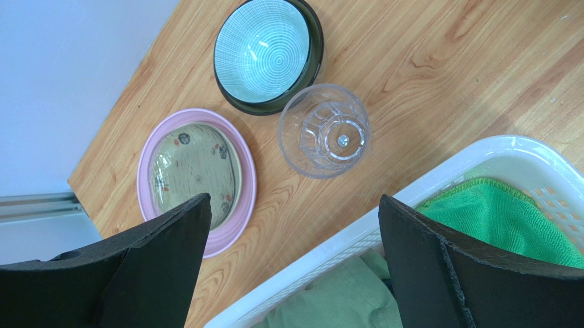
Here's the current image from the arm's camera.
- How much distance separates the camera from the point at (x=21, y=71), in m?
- Roughly 0.367 m.
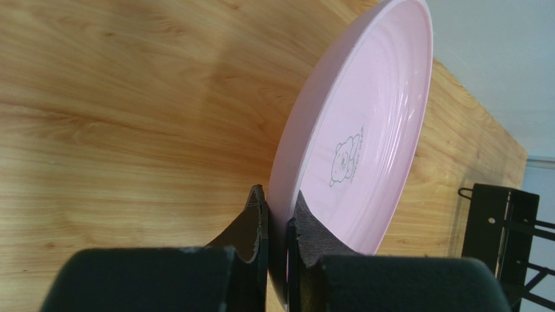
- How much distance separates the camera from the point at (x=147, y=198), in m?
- Roughly 0.177 m.
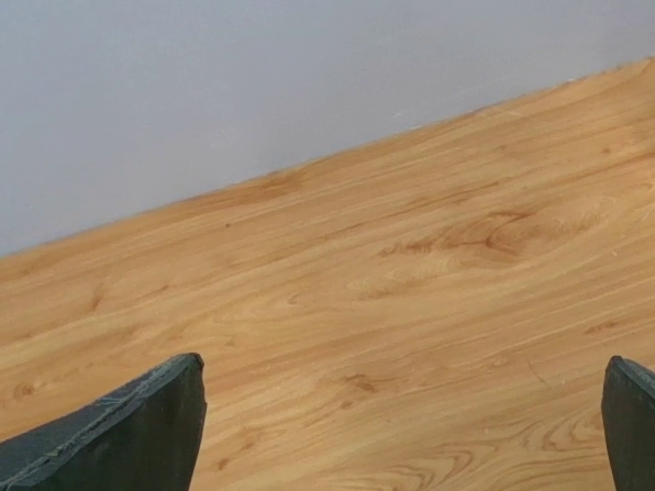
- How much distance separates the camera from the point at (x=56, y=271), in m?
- Roughly 0.653 m.
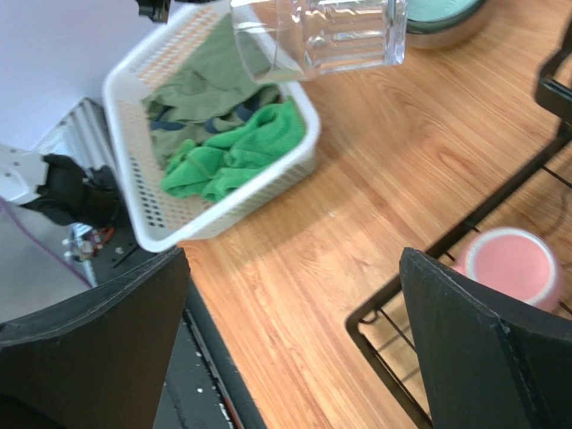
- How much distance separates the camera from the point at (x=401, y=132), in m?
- Roughly 0.476 m.
